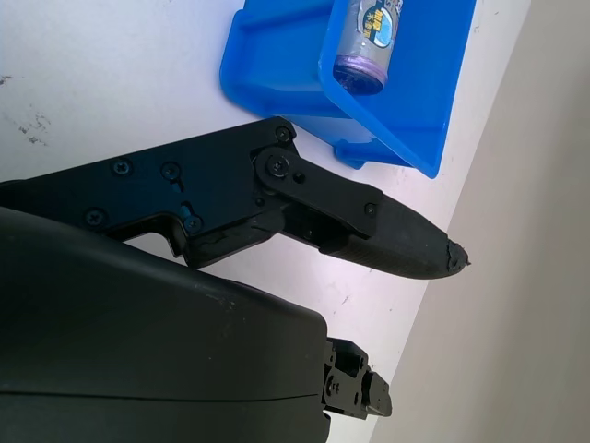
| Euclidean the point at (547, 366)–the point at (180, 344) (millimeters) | 554 |
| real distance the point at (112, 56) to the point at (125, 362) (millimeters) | 145 |
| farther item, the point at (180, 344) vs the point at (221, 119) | point at (221, 119) |
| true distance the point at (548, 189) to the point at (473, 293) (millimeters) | 188 |
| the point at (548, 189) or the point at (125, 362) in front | point at (125, 362) |
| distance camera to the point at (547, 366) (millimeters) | 466 |
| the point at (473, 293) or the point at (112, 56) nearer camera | point at (112, 56) |
